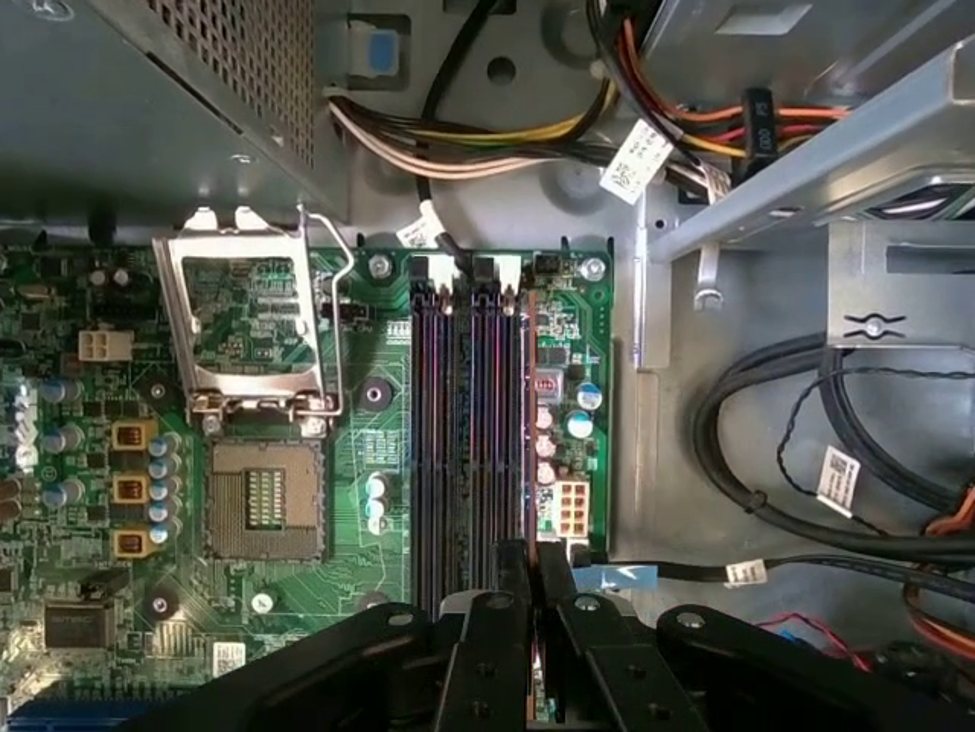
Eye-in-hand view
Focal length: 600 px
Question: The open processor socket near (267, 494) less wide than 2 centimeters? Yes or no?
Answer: No

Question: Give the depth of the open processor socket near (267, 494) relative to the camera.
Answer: 20.6 centimeters

